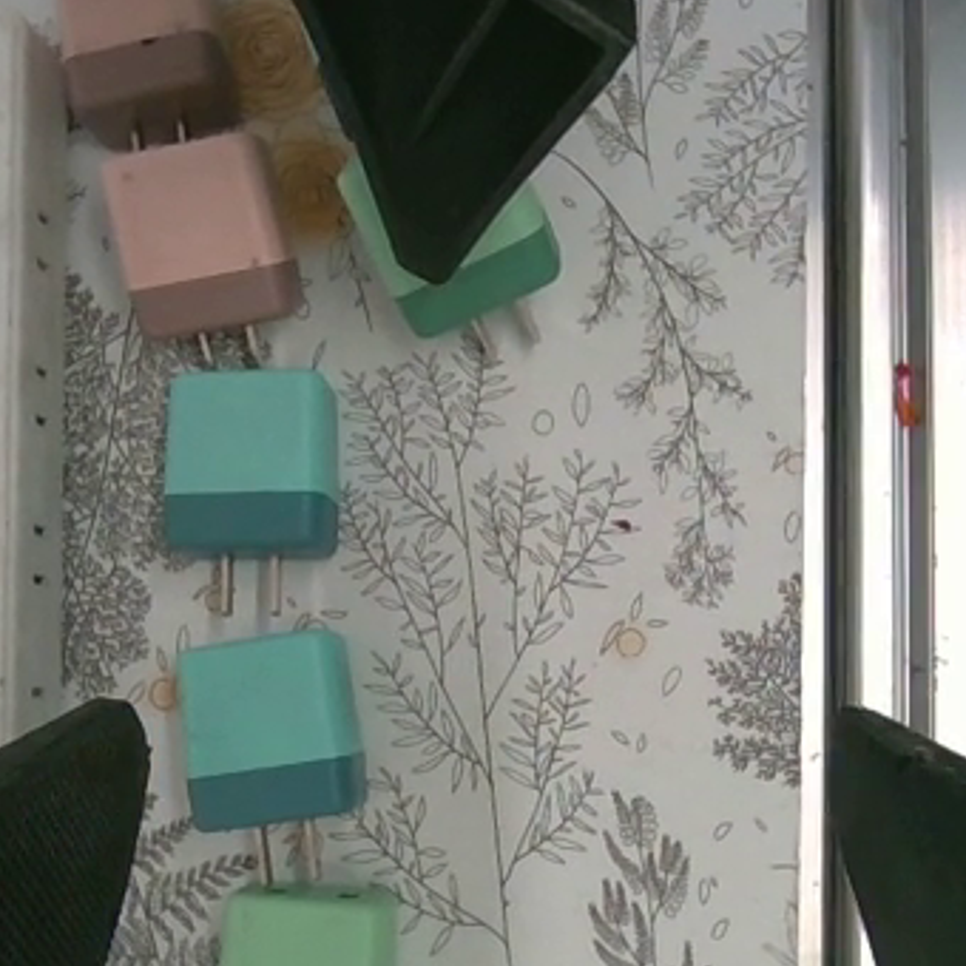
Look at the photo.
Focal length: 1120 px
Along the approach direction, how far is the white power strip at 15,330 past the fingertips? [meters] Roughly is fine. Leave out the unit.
0.15
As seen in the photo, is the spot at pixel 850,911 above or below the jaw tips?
below
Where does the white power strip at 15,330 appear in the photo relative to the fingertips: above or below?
above
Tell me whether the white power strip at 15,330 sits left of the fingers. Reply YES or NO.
YES
